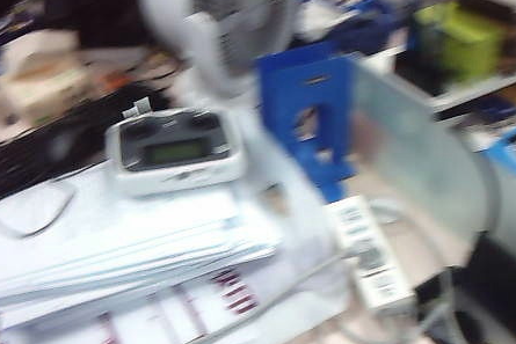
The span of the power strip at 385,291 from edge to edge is 0.06 m.
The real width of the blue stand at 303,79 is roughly 0.13 m.
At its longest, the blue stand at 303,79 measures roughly 0.21 m.
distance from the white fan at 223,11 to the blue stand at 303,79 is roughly 0.17 m
